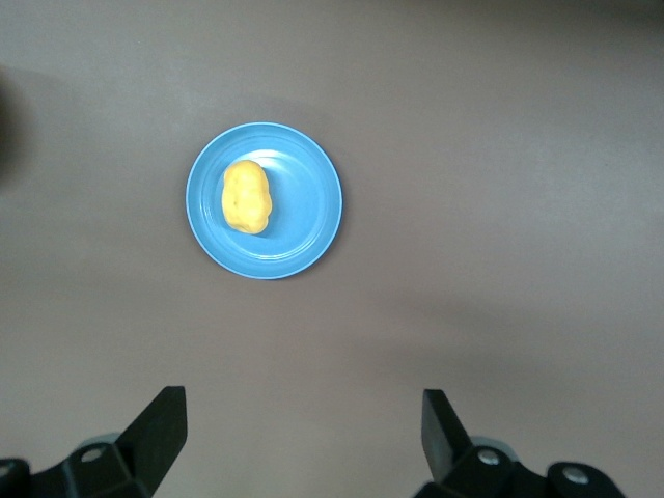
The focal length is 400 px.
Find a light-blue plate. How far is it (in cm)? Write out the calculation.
Pixel: (305, 187)
Edges: (264, 122), (264, 278)
Size in the image = 278 - 122 = 156 px
Real size: about 19.9 cm
Distance from the camera = focal length * real size / size in the image = 400 * 19.9 / 156 = 51.0 cm
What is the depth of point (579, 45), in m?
0.50
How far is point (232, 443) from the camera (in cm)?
58.6
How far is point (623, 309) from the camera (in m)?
0.56
